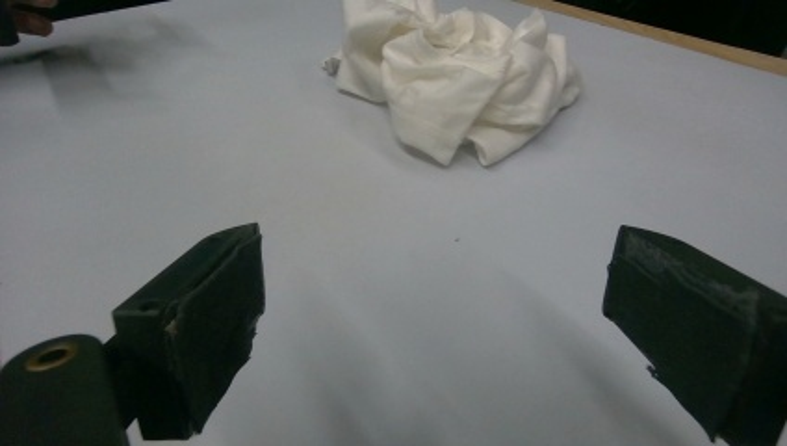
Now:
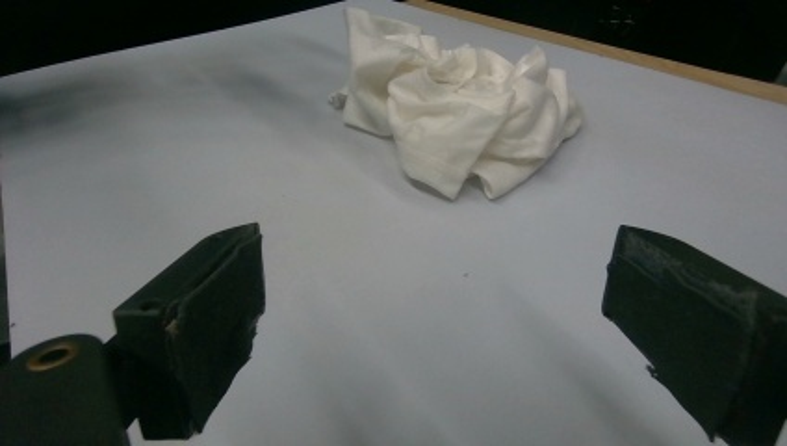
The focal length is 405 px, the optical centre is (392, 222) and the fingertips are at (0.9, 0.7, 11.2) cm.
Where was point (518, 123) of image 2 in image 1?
[515, 88]
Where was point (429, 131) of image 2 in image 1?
[423, 94]
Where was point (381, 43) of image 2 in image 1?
[376, 4]
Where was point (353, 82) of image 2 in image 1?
[347, 45]
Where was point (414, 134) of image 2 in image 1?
[408, 98]
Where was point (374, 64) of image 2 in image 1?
[368, 25]
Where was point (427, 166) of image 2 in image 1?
[421, 131]
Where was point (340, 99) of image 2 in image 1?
[334, 64]
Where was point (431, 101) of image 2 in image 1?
[426, 64]
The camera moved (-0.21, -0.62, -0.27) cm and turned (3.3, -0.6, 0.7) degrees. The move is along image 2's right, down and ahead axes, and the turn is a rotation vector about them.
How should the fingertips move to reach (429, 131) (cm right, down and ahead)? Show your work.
Match in image 1: (423, 94)
Lens distortion: small
Without the rotation = (423, 94) rotated by (-3.3, 0.6, -0.7) degrees = (425, 119)
Shift in y = 119 - 131 = -12 px
Pixels from centre = 119 - 222 = -103 px
Depth = (focal length × move down - pixels from centre × move ahead) / shift = (405 × (-0.62) - (-103) × (-0.27)) / (-12) = (-251.1 - 27.81) / (-12) = -278.91 / (-12) = 23.2 cm
Right of the camera = (x - centre x) × depth / focal length = (429 - 392) × 23.2 / 405 = 2.1 cm
Down from the camera = (y - centre y) × depth / focal length = (131 - 222) × 23.2 / 405 = -5.2 cm
From the fingertips = (right, down, depth) - fingertips = (2.1, -5.2, 23.2) - (0.9, 0.7, 11.2) = (1.2, -5.9, 12.0) cm
If I closed now, would that point be between the fingertips? no
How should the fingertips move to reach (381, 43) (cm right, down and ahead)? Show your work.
Match in image 1: (376, 4)
Lens distortion: small, but there's too little parallax to triangulate reliably
Estimated depth ≈ 27.0 cm
Right of the camera = (x - centre x) × depth / focal length = (381 - 392) × 27.0 / 405 = -0.7 cm
Down from the camera = (y - centre y) × depth / focal length = (43 - 222) × 27.0 / 405 = -11.9 cm
From the fingertips = (right, down, depth) - fingertips = (-0.7, -11.9, 27.0) - (0.9, 0.7, 11.2) = (-1.6, -12.6, 15.8) cm
If I closed now, would that point be between the fingertips? no
